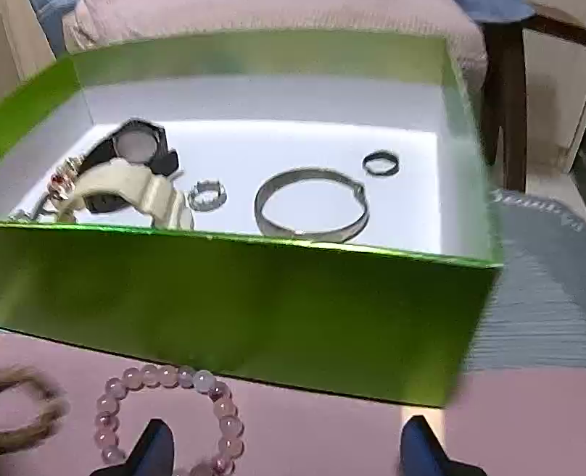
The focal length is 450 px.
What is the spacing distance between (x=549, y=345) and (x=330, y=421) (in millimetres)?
97

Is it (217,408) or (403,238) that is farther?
(403,238)

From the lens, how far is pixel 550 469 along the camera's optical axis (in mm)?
123

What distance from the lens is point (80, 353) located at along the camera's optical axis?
6.82 inches

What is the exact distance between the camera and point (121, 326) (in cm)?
15.4

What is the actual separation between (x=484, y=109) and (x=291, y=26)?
0.84 m

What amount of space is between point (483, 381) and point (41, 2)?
96.6 cm

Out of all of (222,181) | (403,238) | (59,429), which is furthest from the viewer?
(222,181)

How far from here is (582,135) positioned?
38.02 inches

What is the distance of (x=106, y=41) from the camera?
329 millimetres

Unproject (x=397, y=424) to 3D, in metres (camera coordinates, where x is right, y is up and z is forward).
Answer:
(0.037, -0.065, 0.145)

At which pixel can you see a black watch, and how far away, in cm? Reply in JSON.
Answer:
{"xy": [143, 143], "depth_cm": 27.4}

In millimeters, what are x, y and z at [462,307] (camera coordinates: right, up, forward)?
(44, -17, 110)

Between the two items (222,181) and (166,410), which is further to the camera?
(222,181)

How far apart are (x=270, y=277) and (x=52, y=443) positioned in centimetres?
11.3

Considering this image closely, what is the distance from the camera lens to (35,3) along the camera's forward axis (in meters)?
0.71

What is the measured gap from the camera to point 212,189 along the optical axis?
252 mm

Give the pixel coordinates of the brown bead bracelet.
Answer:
(19, 415)

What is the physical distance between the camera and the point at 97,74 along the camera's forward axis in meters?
0.31

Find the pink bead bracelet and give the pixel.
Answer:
(172, 422)
